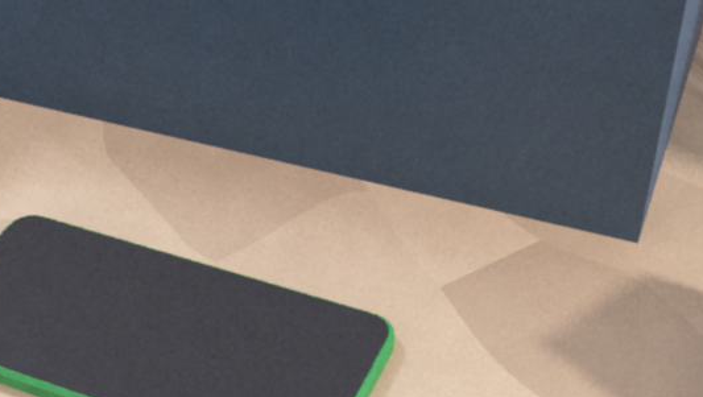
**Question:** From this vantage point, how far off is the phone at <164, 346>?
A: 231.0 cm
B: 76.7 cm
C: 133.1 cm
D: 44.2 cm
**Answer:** D

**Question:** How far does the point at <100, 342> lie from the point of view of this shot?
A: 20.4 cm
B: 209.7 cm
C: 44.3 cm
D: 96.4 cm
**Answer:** C

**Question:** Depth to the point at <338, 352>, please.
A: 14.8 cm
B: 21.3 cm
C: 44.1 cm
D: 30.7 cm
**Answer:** C

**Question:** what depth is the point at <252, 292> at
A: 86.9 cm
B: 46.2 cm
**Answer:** B

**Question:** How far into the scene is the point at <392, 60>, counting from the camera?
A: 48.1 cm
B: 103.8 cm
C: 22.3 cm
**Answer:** A

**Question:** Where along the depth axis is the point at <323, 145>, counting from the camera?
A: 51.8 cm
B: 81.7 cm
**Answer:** A

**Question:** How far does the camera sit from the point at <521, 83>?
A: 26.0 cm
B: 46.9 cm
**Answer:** B

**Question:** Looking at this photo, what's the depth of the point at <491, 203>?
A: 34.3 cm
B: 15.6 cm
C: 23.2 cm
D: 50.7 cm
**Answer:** D

